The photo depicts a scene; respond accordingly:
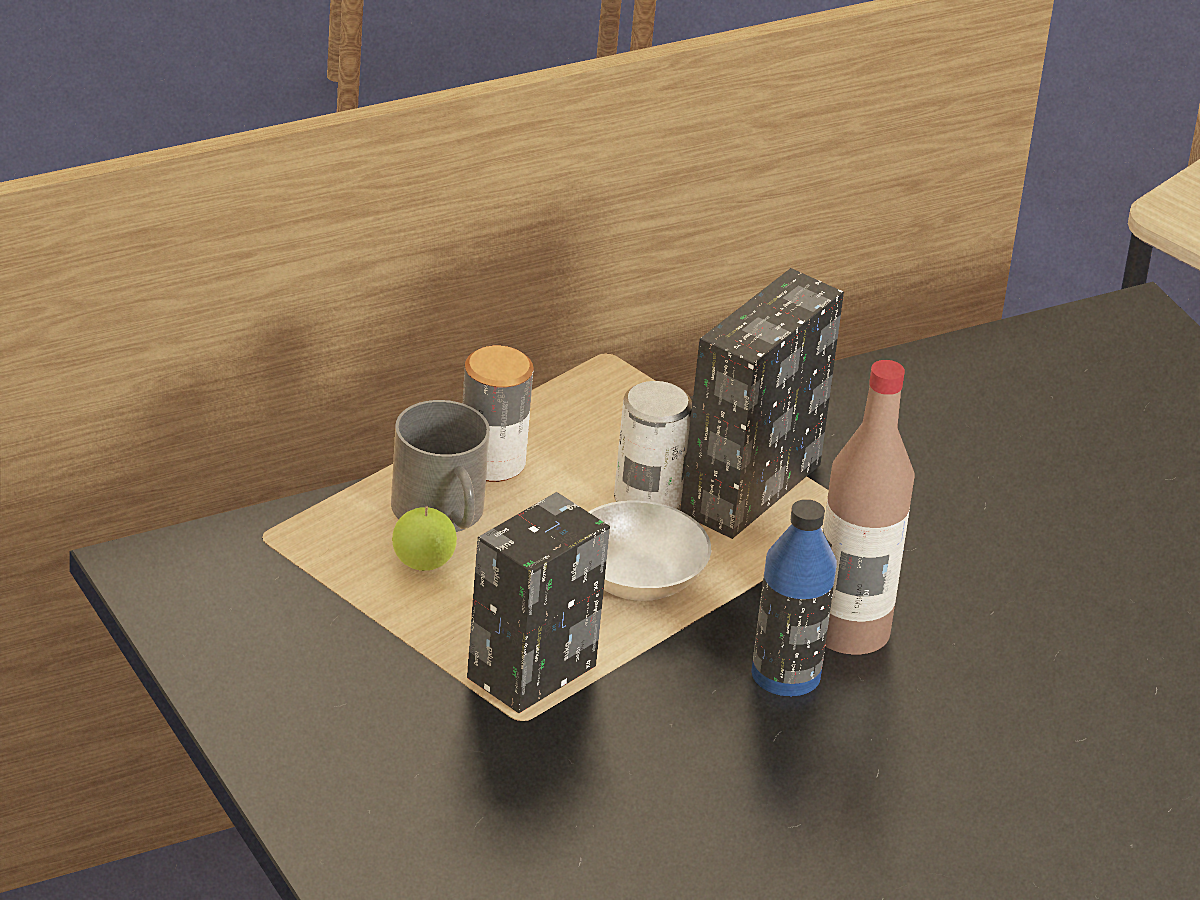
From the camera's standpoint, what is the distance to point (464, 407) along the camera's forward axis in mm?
4024

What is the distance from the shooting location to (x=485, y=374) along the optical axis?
13.181ft

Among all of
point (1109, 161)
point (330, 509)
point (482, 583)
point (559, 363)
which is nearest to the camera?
point (482, 583)

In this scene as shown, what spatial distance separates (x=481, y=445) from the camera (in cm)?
397.5

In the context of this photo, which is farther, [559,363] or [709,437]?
[559,363]

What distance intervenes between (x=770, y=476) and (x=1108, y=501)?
1.142 feet

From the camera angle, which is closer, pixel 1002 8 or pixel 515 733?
pixel 515 733

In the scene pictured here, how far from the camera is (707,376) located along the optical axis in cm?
395.8

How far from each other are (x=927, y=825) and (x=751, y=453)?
1.468ft

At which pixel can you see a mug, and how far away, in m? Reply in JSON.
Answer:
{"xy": [441, 461], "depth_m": 3.960}

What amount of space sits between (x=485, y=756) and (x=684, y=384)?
0.929 meters

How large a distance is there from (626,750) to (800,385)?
17.57 inches

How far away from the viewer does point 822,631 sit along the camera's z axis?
3830 millimetres

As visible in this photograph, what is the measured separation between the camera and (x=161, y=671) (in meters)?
3.820

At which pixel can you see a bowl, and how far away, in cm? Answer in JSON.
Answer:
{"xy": [651, 549], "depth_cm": 400.6}

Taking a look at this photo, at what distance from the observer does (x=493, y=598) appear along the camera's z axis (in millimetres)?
3765

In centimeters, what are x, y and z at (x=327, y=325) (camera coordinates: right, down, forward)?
(-28.0, -12.8, 430.4)

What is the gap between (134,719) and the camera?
4.495 meters

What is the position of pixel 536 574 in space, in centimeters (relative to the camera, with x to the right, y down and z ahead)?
(-5.6, 11.0, 371.8)
